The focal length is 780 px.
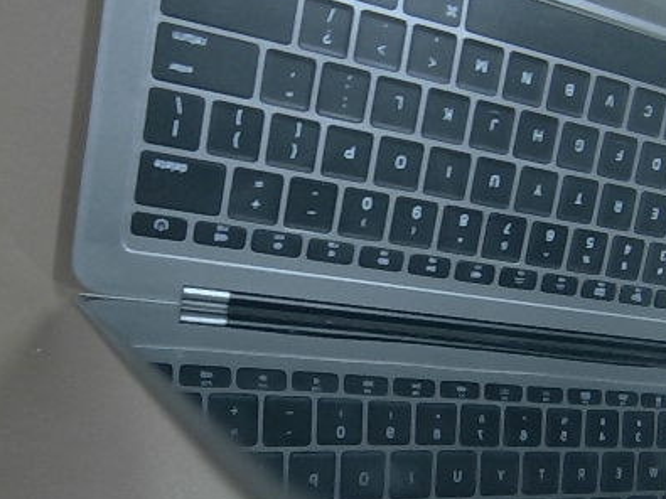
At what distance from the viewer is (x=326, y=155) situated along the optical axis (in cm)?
26.0

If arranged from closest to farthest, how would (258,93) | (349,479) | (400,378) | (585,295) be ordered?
(349,479), (258,93), (400,378), (585,295)

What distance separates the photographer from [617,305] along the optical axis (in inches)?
12.32

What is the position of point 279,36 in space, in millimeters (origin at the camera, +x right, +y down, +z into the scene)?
(-17, -66, 250)

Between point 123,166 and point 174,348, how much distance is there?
2.27 inches

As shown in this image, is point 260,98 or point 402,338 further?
point 402,338

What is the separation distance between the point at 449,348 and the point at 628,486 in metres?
0.092

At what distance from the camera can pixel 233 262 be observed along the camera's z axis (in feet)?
0.828

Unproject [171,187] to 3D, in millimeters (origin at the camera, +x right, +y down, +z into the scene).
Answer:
(-50, -19, 242)

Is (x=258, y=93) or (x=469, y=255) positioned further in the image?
(x=469, y=255)

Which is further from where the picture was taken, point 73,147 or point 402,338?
point 402,338

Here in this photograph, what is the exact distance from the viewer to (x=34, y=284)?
23.7 cm

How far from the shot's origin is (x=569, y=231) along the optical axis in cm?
29.9

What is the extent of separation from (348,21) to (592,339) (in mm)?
156

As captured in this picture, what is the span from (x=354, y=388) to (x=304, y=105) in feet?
0.307

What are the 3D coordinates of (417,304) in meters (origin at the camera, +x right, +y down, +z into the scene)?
(0.030, 0.020, 0.278)

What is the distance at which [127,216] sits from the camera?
0.238 meters

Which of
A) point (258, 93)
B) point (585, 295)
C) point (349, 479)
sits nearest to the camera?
point (349, 479)

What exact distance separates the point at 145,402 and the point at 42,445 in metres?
0.034

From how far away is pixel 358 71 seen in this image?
0.261 metres

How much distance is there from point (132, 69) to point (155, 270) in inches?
2.35

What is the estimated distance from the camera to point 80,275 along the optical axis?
235 millimetres

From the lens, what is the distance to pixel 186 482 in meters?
0.262
